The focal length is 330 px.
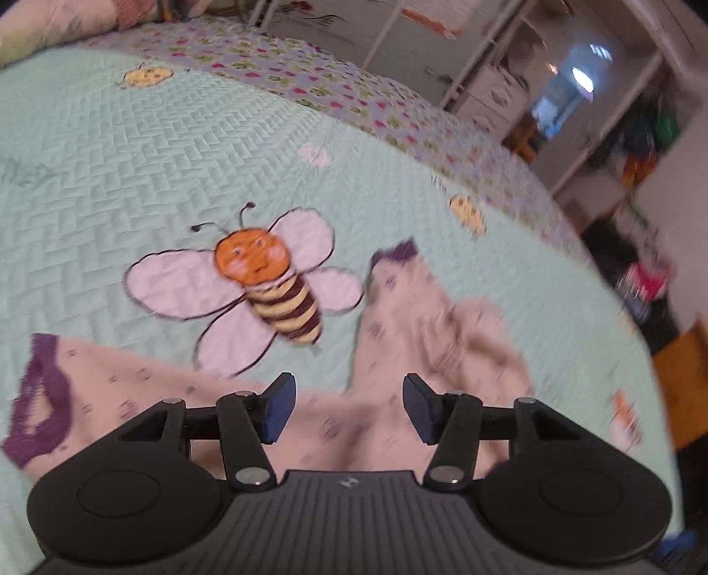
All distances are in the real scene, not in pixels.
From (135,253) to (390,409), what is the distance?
20.4cm

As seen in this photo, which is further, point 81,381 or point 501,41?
point 501,41

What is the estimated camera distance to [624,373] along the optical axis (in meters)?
0.444

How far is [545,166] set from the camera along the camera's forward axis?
7.235ft

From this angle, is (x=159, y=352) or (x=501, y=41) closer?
(x=159, y=352)

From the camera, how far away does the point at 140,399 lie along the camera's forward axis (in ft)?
0.473

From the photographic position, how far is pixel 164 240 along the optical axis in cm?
21.3

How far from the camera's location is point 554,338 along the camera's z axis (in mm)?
385

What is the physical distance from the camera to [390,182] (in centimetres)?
43.1

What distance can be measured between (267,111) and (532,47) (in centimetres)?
251.7

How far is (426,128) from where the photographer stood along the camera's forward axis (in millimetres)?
743

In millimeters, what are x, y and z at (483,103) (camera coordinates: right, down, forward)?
(841, -1217, 1649)

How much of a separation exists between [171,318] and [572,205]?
2.725m

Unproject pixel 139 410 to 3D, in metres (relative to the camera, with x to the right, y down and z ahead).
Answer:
(-0.109, 0.058, 0.140)

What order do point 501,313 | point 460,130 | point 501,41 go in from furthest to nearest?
point 501,41 > point 460,130 > point 501,313

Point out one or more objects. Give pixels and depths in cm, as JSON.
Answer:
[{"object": "mint quilt", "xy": [133, 177], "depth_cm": 23.3}, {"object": "stitched bee", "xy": [266, 283], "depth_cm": 23.2}, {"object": "pale garment", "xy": [425, 336], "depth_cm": 24.4}]

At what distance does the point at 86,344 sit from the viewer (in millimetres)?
144

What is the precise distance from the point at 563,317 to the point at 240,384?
476mm
